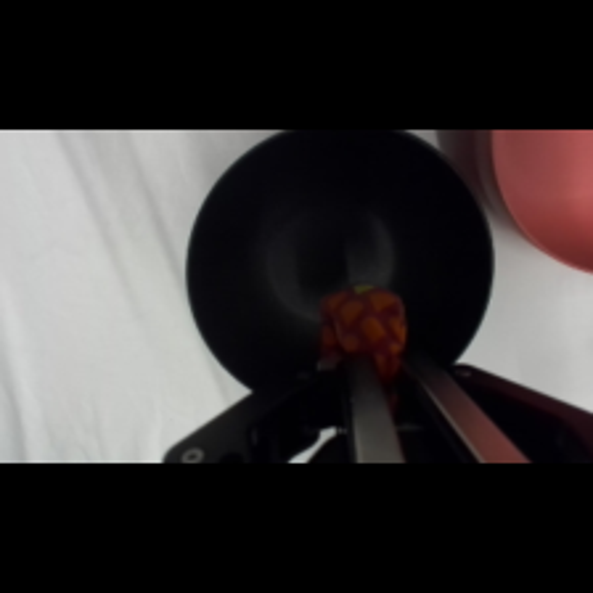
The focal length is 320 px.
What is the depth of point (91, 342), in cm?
27.1
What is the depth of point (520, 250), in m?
0.23
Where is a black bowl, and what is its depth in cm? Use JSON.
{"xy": [284, 252], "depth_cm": 23.9}
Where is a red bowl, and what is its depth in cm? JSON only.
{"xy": [546, 186], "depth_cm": 21.7}
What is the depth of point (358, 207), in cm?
22.8
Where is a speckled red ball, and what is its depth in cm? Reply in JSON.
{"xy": [364, 326], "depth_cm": 12.3}
